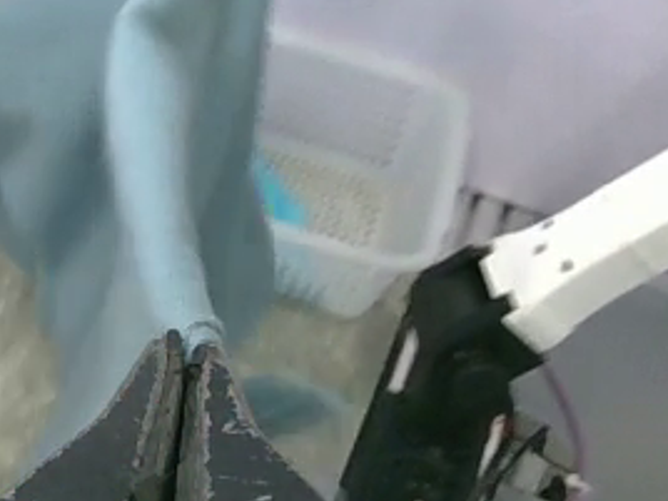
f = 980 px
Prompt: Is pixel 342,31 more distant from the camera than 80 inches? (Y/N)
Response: N

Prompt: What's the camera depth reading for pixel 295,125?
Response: Depth: 36.1 inches.

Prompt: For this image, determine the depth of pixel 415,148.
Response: Around 35.0 inches.

